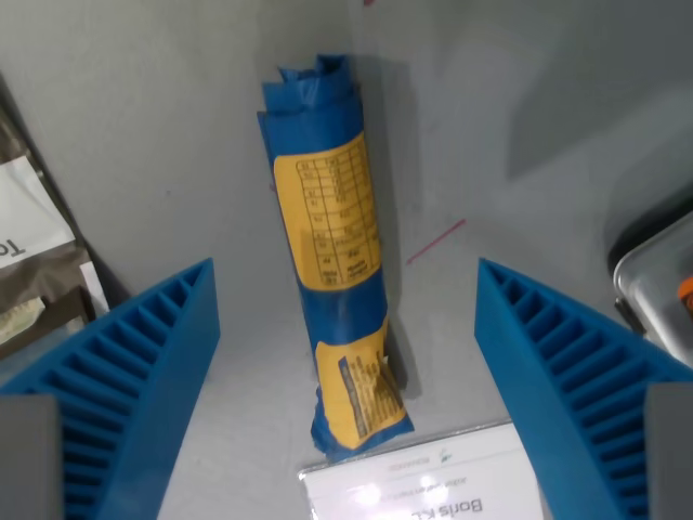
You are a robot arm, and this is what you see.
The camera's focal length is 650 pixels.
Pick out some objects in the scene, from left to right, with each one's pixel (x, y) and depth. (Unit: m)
brown pouch: [43, 255]; 0.256 m
blue yellow rolled package: [312, 126]; 0.207 m
white name badge: [487, 473]; 0.300 m

